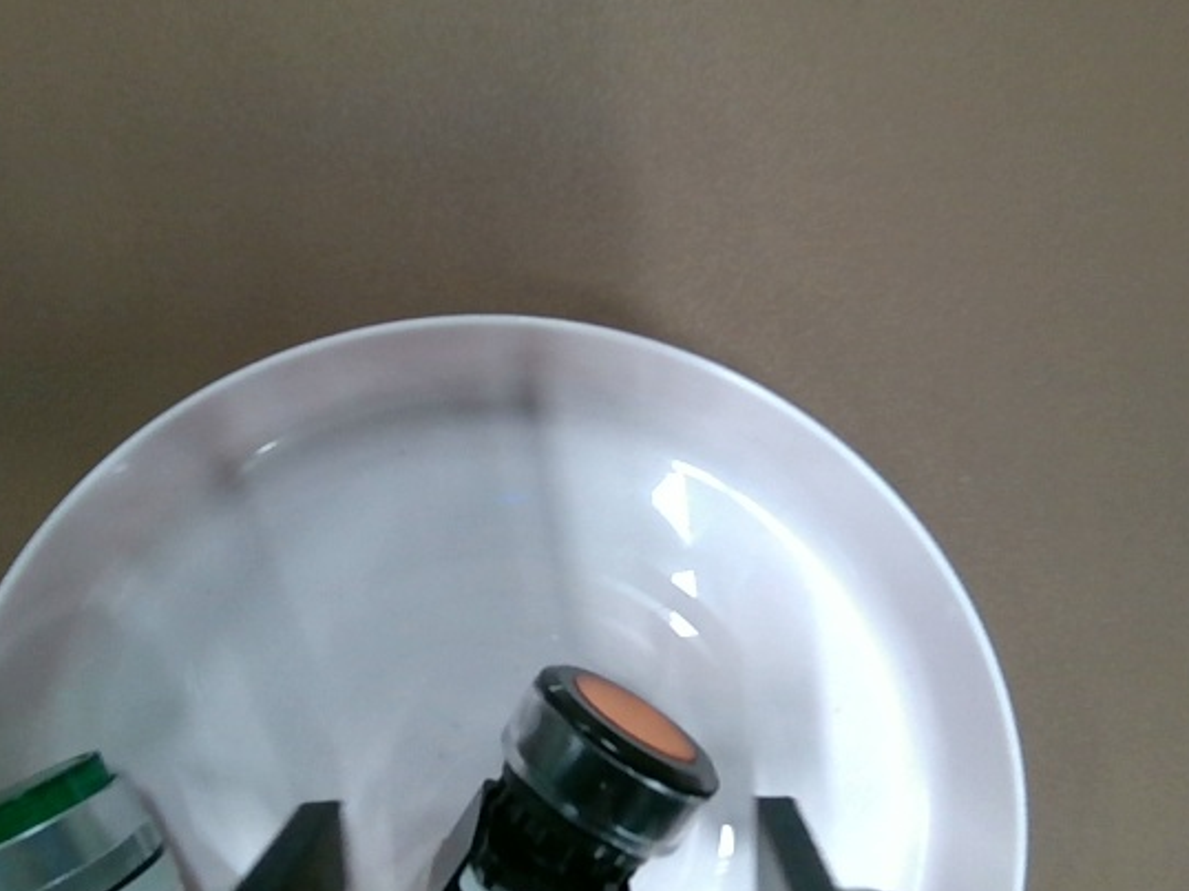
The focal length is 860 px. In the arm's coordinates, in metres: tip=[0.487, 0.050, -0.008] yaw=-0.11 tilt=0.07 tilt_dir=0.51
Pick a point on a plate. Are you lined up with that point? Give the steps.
Plate: pixel (306, 591)
Where the gripper would land: (547, 827)
Offset right in the image ≈ -0.041 m
Offset up in the image ≈ 0.049 m
Image right, in the arm's axes = (cos(yaw), sin(yaw)) = (cos(-0.11), sin(-0.11)) = (0.994, -0.110)
Image up, in the arm's axes = (-sin(yaw), cos(yaw)) = (0.110, 0.994)
Move = offset right × image right + offset up × image up = -0.041 × (0.994, -0.110) + 0.049 × (0.110, 0.994) = (-0.035, 0.053) m
New position = tip + move = (0.487, 0.050) + (-0.035, 0.053) = (0.452, 0.103) m
Distance to move = √((-0.035)² + 0.053²) = 0.064 m
Lined up (within 0.02 m)? 0.064 ≥ 0.02, so no
